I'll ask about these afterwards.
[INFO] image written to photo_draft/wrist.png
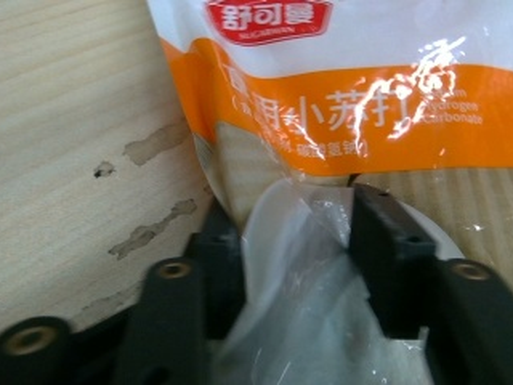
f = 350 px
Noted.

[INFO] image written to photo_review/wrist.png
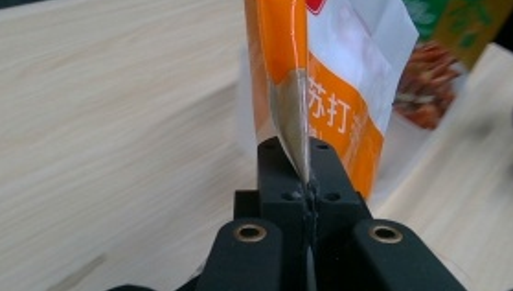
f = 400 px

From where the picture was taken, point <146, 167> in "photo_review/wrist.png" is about 312 mm away.
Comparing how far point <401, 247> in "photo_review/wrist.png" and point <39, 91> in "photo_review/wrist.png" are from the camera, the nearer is point <401, 247> in "photo_review/wrist.png".
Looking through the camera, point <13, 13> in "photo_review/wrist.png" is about 414 mm away.
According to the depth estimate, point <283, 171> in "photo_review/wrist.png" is 92 mm from the camera.
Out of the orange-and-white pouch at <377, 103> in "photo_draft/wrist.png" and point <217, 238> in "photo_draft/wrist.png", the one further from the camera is the orange-and-white pouch at <377, 103> in "photo_draft/wrist.png".
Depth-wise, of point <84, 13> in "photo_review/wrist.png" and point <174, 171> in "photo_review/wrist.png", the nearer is point <174, 171> in "photo_review/wrist.png".
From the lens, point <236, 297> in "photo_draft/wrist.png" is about 78 mm away.
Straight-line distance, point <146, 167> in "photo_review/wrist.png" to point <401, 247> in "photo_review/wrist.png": 268 mm.
